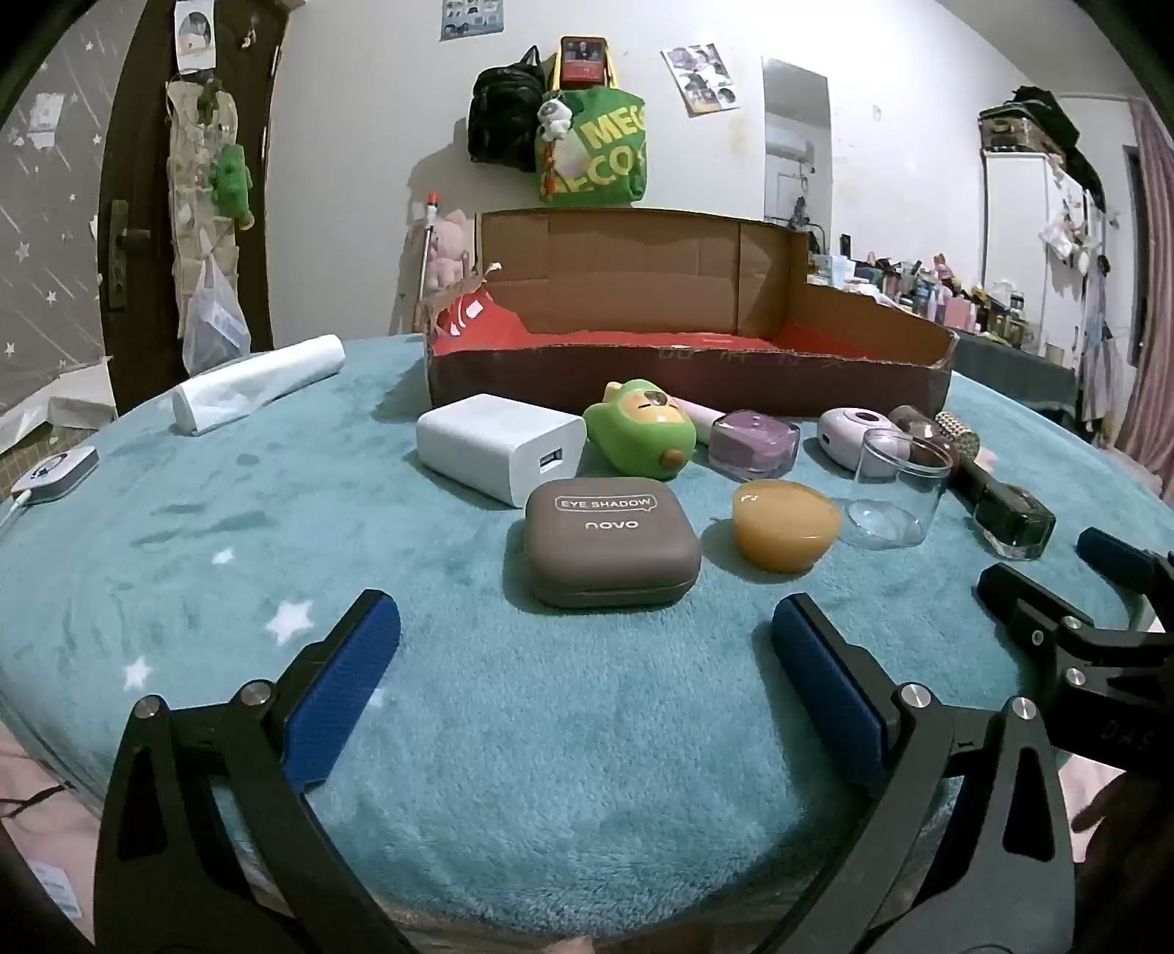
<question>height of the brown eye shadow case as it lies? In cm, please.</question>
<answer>1.7 centimeters</answer>
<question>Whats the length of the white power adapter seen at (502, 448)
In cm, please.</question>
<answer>6.9 centimeters</answer>
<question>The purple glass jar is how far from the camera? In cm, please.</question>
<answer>18.4 centimeters</answer>
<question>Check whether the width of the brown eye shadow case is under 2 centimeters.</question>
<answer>nope</answer>
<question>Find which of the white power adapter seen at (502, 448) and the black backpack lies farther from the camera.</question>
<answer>the black backpack</answer>
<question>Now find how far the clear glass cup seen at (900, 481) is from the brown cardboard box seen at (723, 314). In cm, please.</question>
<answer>38.6 centimeters</answer>
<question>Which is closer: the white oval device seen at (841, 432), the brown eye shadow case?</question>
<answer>the brown eye shadow case</answer>
